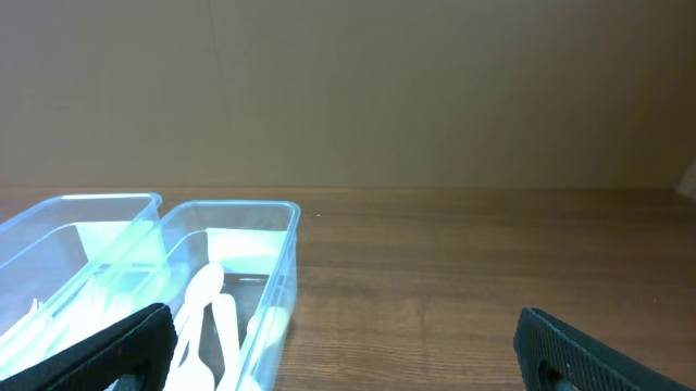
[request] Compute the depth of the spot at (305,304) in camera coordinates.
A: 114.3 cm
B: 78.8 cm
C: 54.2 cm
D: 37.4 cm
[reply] D
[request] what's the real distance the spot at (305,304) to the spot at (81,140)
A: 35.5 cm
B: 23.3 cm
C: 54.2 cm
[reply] C
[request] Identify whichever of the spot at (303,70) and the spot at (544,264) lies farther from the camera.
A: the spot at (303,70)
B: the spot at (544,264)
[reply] A
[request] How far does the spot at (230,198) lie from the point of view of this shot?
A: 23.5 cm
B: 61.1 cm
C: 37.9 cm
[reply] B
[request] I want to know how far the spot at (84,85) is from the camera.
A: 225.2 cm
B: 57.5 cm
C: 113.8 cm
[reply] B
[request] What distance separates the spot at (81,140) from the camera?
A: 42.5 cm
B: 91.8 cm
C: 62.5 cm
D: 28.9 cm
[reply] C
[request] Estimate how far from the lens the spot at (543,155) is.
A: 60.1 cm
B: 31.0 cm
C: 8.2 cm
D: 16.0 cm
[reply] A
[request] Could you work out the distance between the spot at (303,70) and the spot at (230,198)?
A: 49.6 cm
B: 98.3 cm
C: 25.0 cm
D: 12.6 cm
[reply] C
